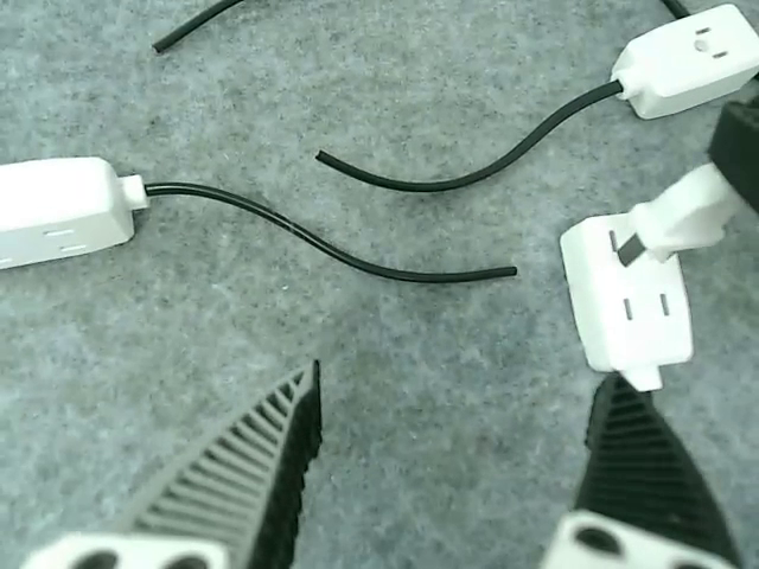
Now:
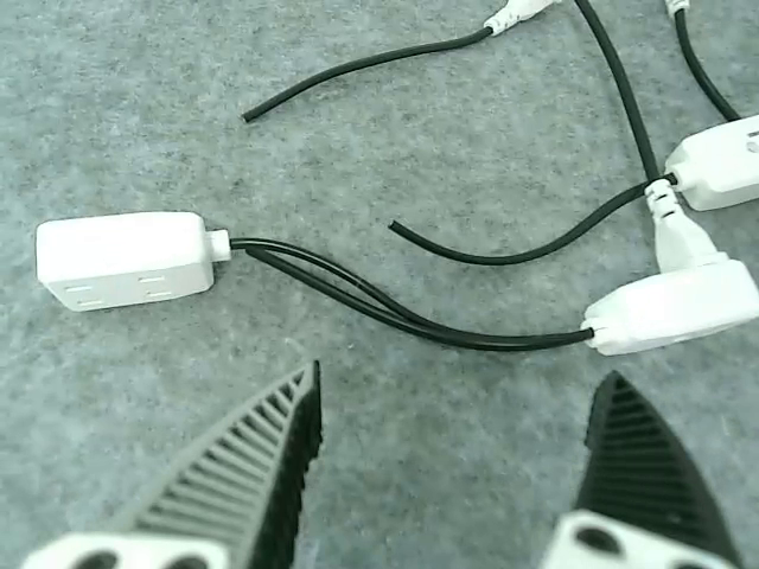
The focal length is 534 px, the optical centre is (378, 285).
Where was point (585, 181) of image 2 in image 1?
[527, 96]
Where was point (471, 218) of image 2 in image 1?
[408, 143]
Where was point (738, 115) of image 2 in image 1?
[688, 12]
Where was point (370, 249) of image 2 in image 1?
[302, 184]
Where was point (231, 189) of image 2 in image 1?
[147, 128]
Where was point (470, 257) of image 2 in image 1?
[408, 185]
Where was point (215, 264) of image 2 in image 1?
[135, 213]
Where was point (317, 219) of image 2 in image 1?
[243, 156]
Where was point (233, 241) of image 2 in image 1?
[148, 186]
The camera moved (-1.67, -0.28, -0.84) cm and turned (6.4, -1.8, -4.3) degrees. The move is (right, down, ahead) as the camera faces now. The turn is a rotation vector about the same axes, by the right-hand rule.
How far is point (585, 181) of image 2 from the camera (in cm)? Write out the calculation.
In image 1: (527, 96)
Lens distortion: small
Corrected for the turn = (527, 96) rotated by (-6.4, 1.8, 4.3) degrees = (552, 171)
Shift in x = 552 - 585 = -33 px
Pixels from centre = 552 - 378 = 174 px
Depth = (focal length * move right - pixels from centre * move ahead) / shift = (534 * (-1.67) - 174 * (-0.84)) / (-33) = (-891.78 - (-146.16)) / (-33) = -745.62 / (-33) = 22.6 cm
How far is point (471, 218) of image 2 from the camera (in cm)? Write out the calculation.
In image 1: (408, 143)
Lens distortion: small
Corrected for the turn = (408, 143) rotated by (-6.4, 1.8, 4.3) degrees = (432, 208)
Shift in x = 432 - 471 = -39 px
Pixels from centre = 432 - 378 = 54 px
Depth = (focal length * move right - pixels from centre * move ahead) / shift = (534 * (-1.67) - 54 * (-0.84)) / (-39) = (-891.78 - (-45.36)) / (-39) = -846.42 / (-39) = 21.7 cm
